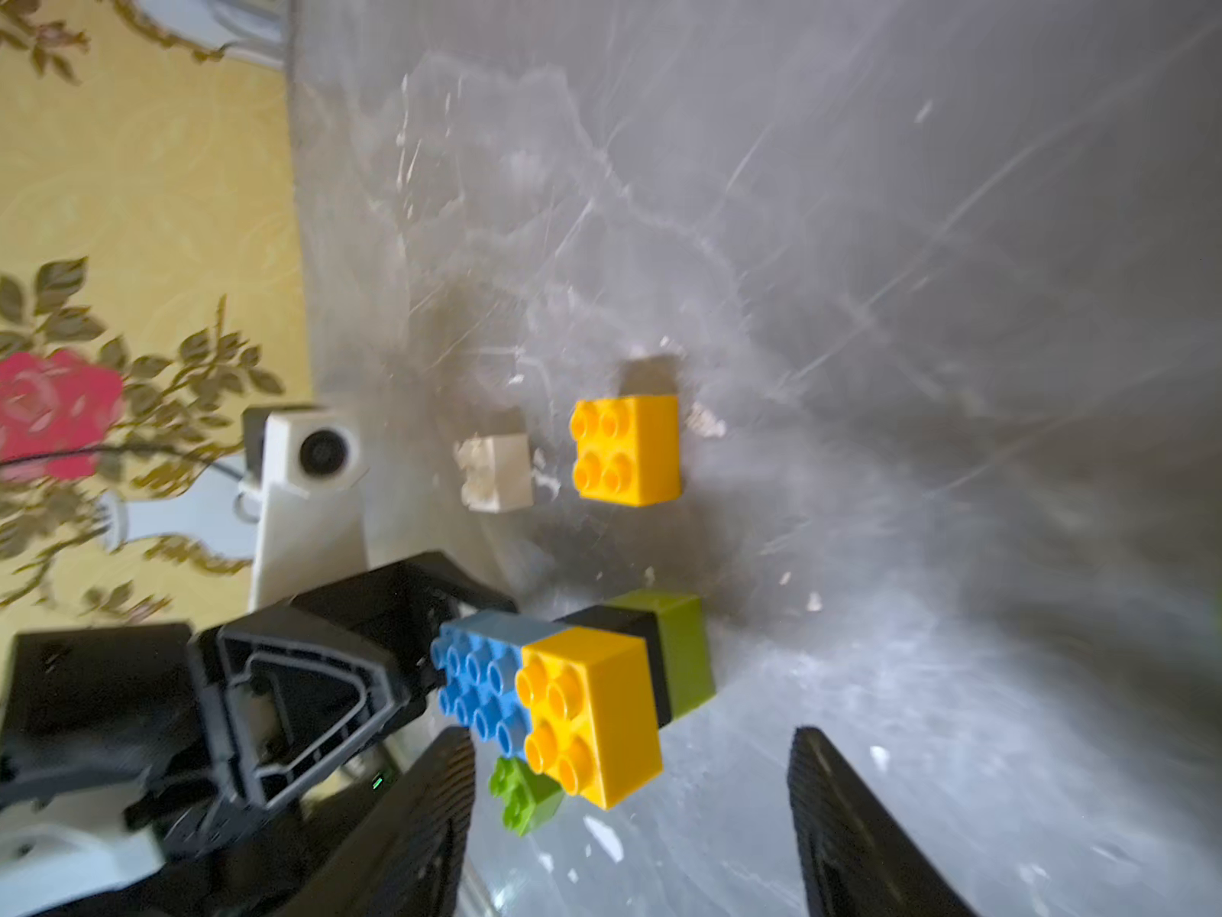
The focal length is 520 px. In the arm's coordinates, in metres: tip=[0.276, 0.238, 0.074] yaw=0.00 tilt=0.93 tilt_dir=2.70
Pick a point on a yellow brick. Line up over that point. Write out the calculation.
Yellow brick: pixel (586, 695)
Spot straight below the gripper: (822, 644)
Offset right in the picture ≈ -0.028 m
Offset up in the picture ≈ -0.007 m
Picture right, in the arm's axes = (cos(yaw), sin(yaw)) = (cos(0.00), sin(0.00)) = (1.000, 0.000)
Picture up, in the arm's axes = (-sin(yaw), cos(yaw)) = (0.000, 1.000)
Move = offset right · picture right + offset up · picture up = -0.028 · (1.000, 0.000) + (-0.007) · (0.000, 1.000) = (-0.028, -0.007) m
New position = tip + move = (0.276, 0.238) + (-0.028, -0.007) = (0.248, 0.231) m
Length of the move = √((-0.028)² + (-0.007)²) = 0.029 m
Lined up before moving (within 0.02 m)? 0.029 ≥ 0.02, so no
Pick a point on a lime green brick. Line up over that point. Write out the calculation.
Lime green brick: pixel (673, 606)
Spot straight below the gripper: (822, 644)
Offset right in the picture ≈ -0.044 m
Offset up in the picture ≈ -0.001 m
Picture right, in the arm's axes = (cos(yaw), sin(yaw)) = (cos(0.00), sin(0.00)) = (1.000, 0.000)
Picture up, in the arm's axes = (-sin(yaw), cos(yaw)) = (0.000, 1.000)
Move = offset right · picture right + offset up · picture up = -0.044 · (1.000, 0.000) + (-0.001) · (0.000, 1.000) = (-0.044, -0.001) m
New position = tip + move = (0.276, 0.238) + (-0.044, -0.001) = (0.232, 0.237) m
Length of the move = √((-0.044)² + (-0.001)²) = 0.044 m
Lined up before moving (within 0.02 m)? 0.044 ≥ 0.02, so no
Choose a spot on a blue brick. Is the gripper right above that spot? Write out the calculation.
Blue brick: pixel (479, 644)
Spot straight below the gripper: (822, 644)
Offset right in the picture ≈ -0.088 m
Offset up in the picture ≈ -0.016 m
Picture right, in the arm's axes = (cos(yaw), sin(yaw)) = (cos(0.00), sin(0.00)) = (1.000, 0.000)
Picture up, in the arm's axes = (-sin(yaw), cos(yaw)) = (0.000, 1.000)
Move = offset right · picture right + offset up · picture up = -0.088 · (1.000, 0.000) + (-0.016) · (0.000, 1.000) = (-0.088, -0.016) m
New position = tip + move = (0.276, 0.238) + (-0.088, -0.016) = (0.188, 0.222) m
Length of the move = √((-0.088)² + (-0.016)²) = 0.089 m
Lined up (within 0.02 m)? 0.089 ≥ 0.02, so no
